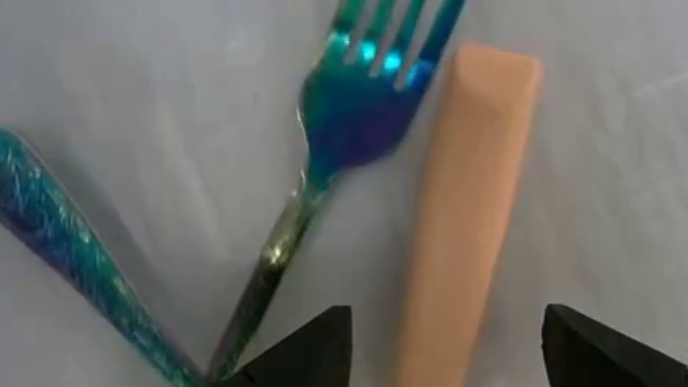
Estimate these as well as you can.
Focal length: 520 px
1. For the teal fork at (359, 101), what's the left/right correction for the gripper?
0.9 inches to the left
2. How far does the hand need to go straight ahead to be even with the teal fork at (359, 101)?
0.9 inches
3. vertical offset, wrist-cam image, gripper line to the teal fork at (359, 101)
1.8 inches up
